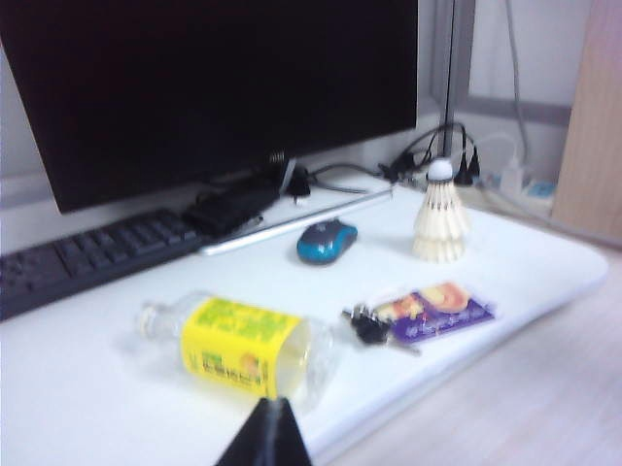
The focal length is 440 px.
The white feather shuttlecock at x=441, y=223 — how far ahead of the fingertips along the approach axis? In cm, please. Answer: 37.7
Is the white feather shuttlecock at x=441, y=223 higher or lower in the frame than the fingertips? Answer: higher
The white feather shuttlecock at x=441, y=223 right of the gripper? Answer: yes
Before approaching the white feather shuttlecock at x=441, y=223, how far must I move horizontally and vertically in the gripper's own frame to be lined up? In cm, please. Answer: 14.3 to the right / 15.1 down
